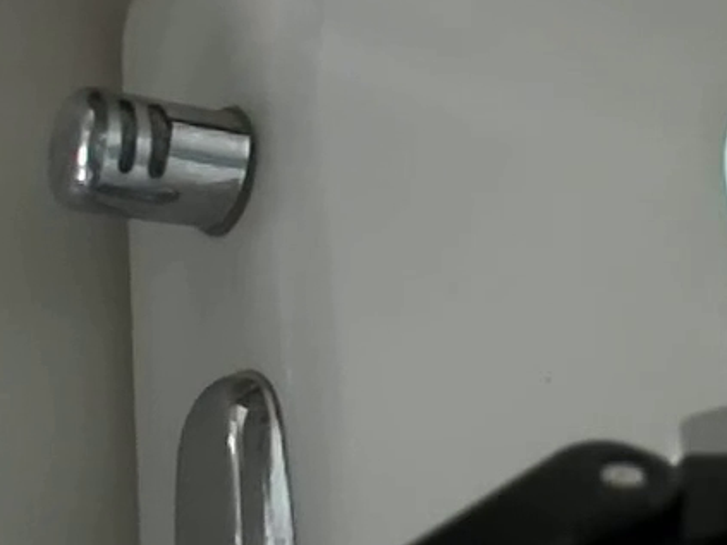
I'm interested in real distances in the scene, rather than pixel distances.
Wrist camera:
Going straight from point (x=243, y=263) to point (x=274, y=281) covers 2.1 centimeters.
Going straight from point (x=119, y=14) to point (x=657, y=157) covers 24.5 centimeters.
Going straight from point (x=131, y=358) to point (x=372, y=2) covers 17.3 centimeters.
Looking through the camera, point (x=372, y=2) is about 44.9 centimeters away.
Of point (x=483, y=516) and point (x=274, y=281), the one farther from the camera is point (x=274, y=281).
